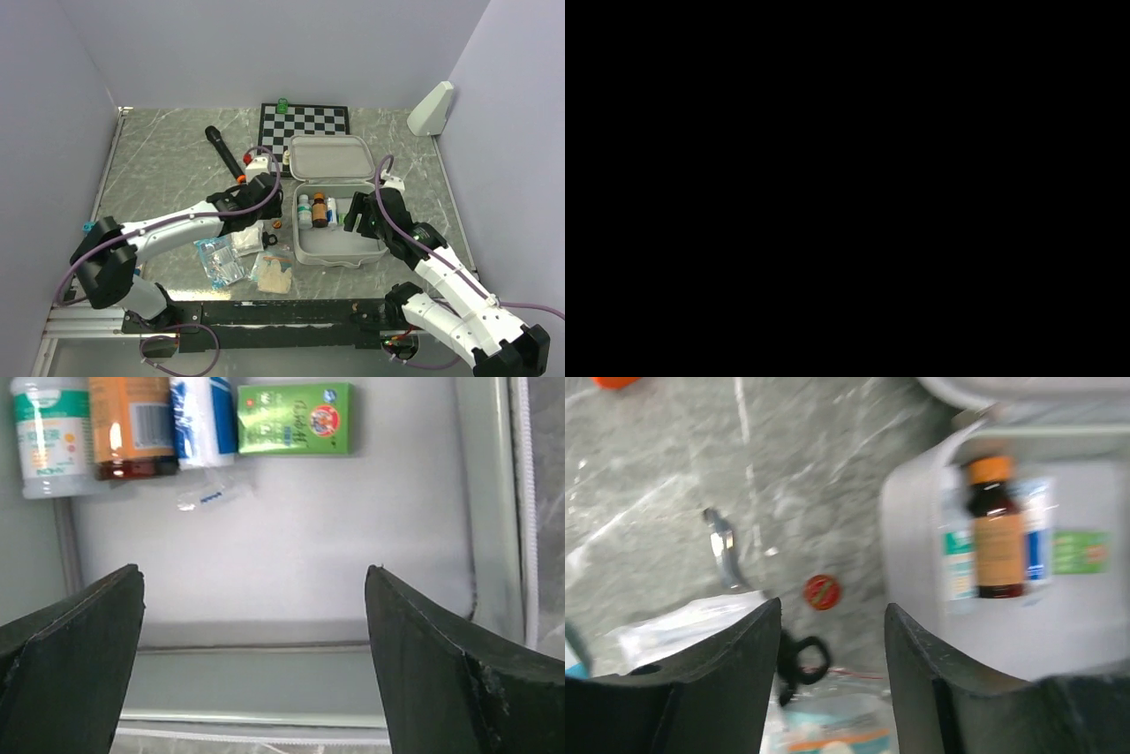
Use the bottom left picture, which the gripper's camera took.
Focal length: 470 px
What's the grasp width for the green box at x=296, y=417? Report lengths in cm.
about 3.4 cm
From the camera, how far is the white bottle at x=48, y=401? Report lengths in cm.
about 24.1 cm
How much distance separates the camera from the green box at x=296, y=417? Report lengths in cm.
about 23.3 cm
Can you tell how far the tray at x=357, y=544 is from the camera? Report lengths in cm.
about 24.8 cm
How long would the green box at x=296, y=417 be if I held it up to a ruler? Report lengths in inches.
about 2.3 in
